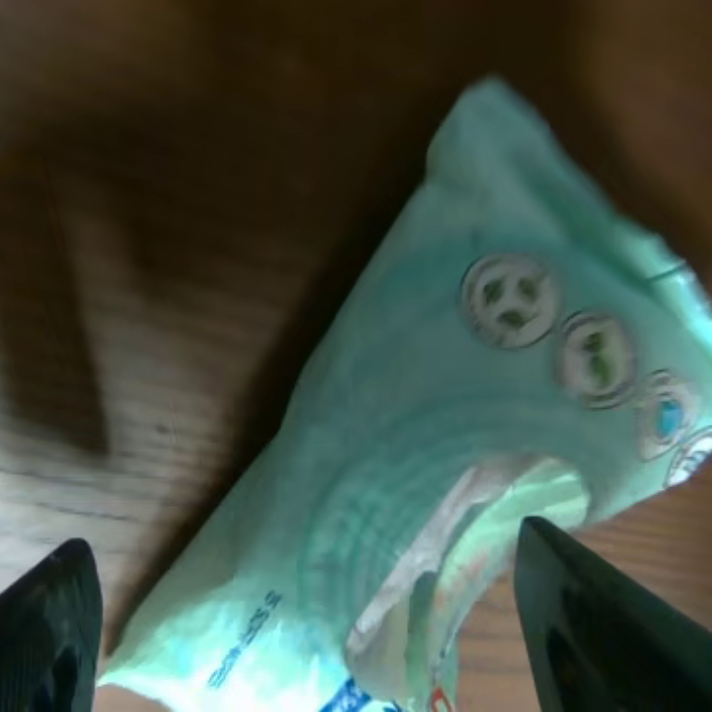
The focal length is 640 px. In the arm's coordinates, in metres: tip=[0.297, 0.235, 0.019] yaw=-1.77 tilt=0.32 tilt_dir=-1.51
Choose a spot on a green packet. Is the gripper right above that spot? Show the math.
Green packet: pixel (531, 382)
Where the gripper would land: (282, 572)
Gap right in the image ≈ 0.036 m
Gap up in the image ≈ 0.030 m
Image right, in the arm's axes = (cos(yaw), sin(yaw)) = (cos(-1.77), sin(-1.77)) = (-0.198, -0.980)
Image up, in the arm's axes = (-sin(yaw), cos(yaw)) = (0.980, -0.198)
Move = gap right × image right + gap up × image up = 0.036 × (-0.198, -0.980) + 0.030 × (0.980, -0.198) = (0.022, -0.041) m
Target = tip + move = (0.297, 0.235) + (0.022, -0.041) = (0.319, 0.194) m
Length of the move = √(0.022² + (-0.041)²) = 0.047 m
Lined up (within 0.02 m)? 0.047 ≥ 0.02, so no
